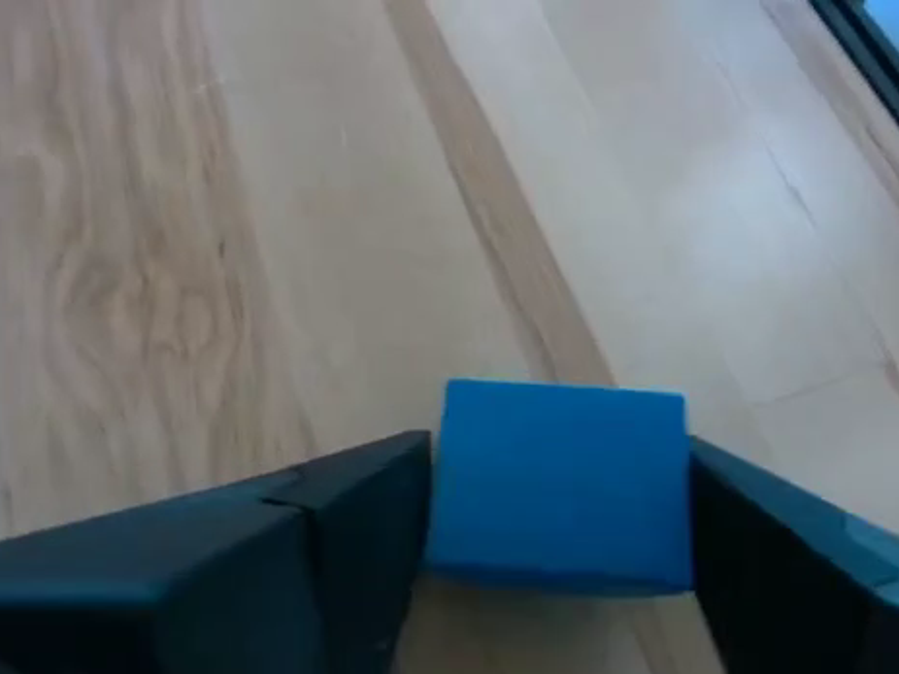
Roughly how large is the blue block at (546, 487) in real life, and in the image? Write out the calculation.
True span ≈ 3.7 cm
Edges: (436, 480), (688, 496)
Apparent span = √((688 - 436)² + (496 - 480)²) = 253 px
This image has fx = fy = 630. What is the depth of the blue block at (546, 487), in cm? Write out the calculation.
Depth = focal length · true span / apparent span = 630 · 3.7 / 253 = 9.2 cm
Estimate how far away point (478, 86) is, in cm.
15.3
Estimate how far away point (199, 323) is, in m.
0.112
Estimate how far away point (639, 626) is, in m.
0.109
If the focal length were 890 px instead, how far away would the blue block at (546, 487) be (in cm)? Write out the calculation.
Depth = focal length · true span / apparent span = 890 · 3.7 / 253 = 13.0 cm
